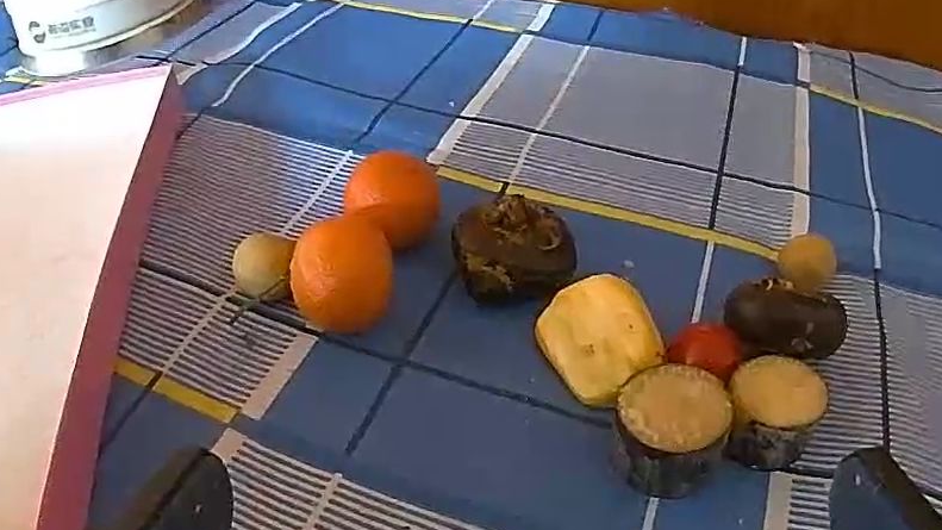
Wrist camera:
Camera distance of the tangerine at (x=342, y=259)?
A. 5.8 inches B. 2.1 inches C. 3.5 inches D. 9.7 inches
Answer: D
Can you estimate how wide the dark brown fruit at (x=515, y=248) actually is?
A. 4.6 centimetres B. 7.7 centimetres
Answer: A
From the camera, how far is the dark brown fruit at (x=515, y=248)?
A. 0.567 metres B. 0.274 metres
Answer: B
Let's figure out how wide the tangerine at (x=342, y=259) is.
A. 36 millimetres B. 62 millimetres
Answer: A
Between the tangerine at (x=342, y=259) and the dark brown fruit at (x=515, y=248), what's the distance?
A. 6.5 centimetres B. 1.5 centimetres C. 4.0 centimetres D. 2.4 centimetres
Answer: A
